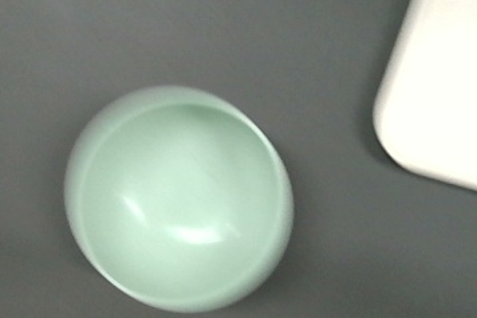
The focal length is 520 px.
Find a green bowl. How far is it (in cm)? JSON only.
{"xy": [180, 189], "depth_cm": 36.4}
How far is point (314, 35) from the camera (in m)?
0.34
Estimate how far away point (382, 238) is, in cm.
36.0
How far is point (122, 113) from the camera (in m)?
0.32
